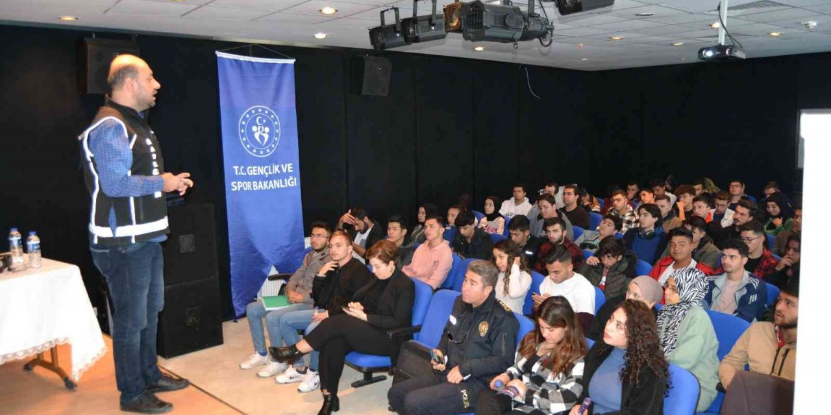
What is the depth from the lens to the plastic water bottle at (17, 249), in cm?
443.8
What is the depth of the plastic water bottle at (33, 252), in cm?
450.4
